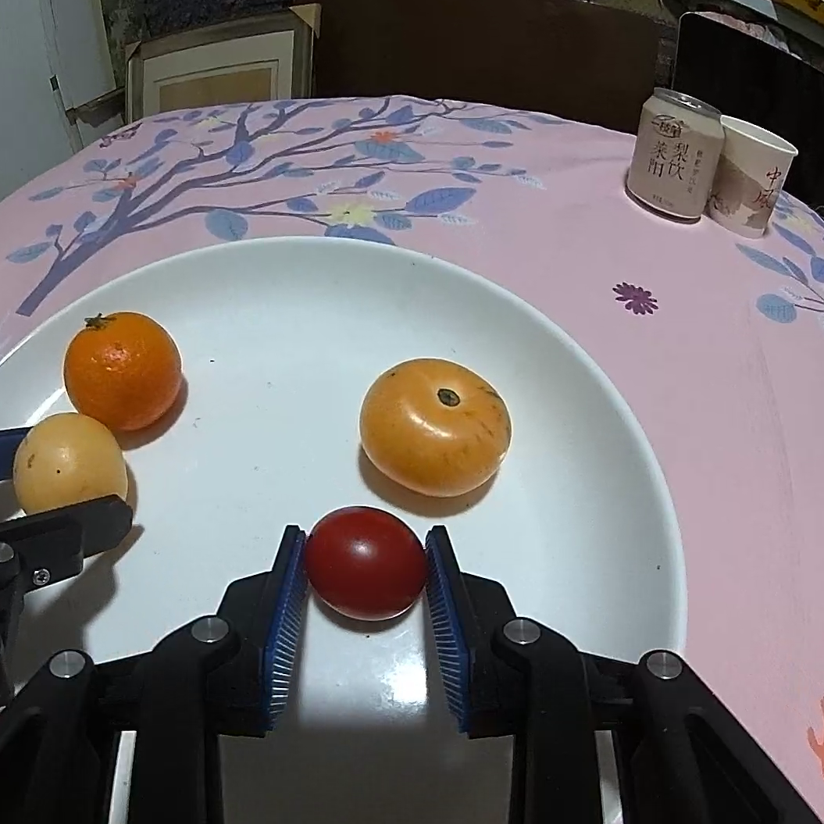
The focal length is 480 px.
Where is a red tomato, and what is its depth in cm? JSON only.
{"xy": [362, 558], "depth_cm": 11.0}
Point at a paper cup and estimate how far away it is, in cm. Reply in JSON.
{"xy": [743, 163], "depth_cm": 23.0}
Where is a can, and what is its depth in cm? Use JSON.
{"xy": [678, 145], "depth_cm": 23.7}
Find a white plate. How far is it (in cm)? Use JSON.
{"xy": [365, 797], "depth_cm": 9.5}
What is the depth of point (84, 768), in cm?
4.9
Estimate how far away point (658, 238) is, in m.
0.262
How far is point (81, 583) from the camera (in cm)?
13.3
